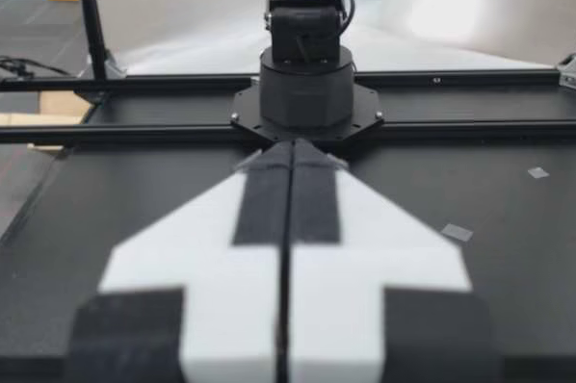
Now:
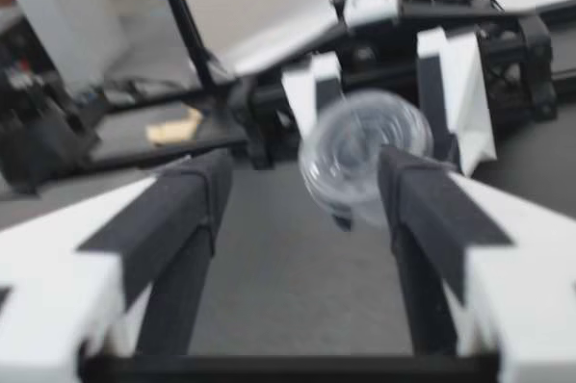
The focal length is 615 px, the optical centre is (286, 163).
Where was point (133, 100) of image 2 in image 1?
[22, 80]
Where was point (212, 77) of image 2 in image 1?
[106, 73]
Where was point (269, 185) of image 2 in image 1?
[160, 170]
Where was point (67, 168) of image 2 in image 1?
out of view
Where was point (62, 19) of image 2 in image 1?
out of view
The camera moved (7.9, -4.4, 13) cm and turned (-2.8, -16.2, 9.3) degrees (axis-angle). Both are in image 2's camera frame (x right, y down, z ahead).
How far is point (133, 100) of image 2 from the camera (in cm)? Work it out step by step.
Same point in image 1: (22, 80)
Lens distortion: small
Without the rotation = (22, 80) rotated by (2.8, 16.2, -9.3) degrees = (197, 84)
Parallax in x = 197 - 133 = 64 px
Pixels from centre = 197 - 286 = -89 px
Depth = (focal length · move right - pixels from centre · move ahead) / parallax = (615 · 7.9 - (-89) · 13) / 64 = (4858.5 - (-1157)) / 64 = 6015.5 / 64 = 94.0 cm
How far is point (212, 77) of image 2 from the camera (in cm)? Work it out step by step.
Same point in image 1: (106, 73)
Lens distortion: small
Without the rotation = (106, 73) rotated by (2.8, 16.2, -9.3) degrees = (269, 62)
Parallax in x = 269 - 212 = 57 px
Pixels from centre = 269 - 286 = -17 px
Depth = (focal length · move right - pixels from centre · move ahead) / parallax = (615 · 7.9 - (-17) · 13) / 57 = (4858.5 - (-221)) / 57 = 5079.5 / 57 = 89.1 cm
